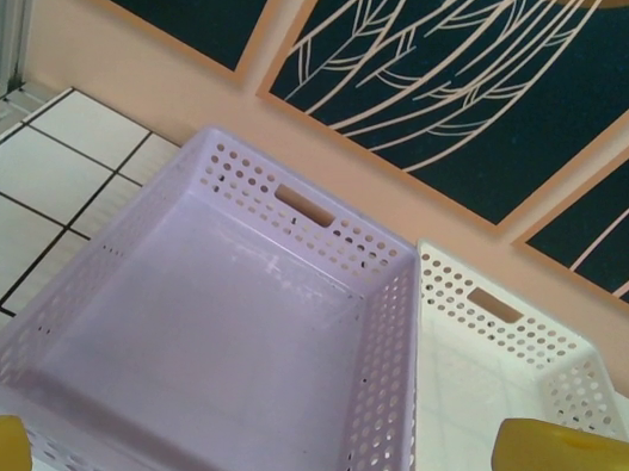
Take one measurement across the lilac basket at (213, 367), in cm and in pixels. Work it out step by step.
True size ≈ 25.3 cm
Edges: (74, 259), (410, 463)
Size in the image = sqrt((410 - 74)^2 + (463 - 259)^2) = 393 px
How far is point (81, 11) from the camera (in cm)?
48.8
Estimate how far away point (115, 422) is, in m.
0.321
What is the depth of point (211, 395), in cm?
36.8
